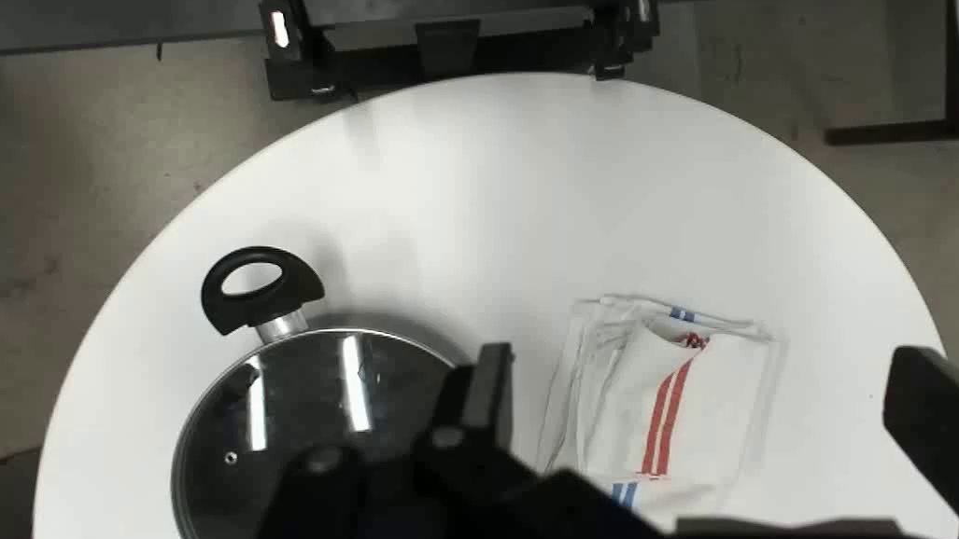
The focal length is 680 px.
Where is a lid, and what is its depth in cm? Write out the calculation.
Position in the image: (336, 386)
Opposite edges: (177, 523), (405, 340)
Size in pixels = sqrt((405 - 177)^2 + (523 - 340)^2) = 292 px
Physical size: about 22.5 cm
Distance from the camera = focal length * physical size / size in pixels = 680 * 22.5 / 292 = 52.4 cm
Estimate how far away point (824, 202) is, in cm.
65.2
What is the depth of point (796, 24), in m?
1.352
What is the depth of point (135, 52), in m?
1.144
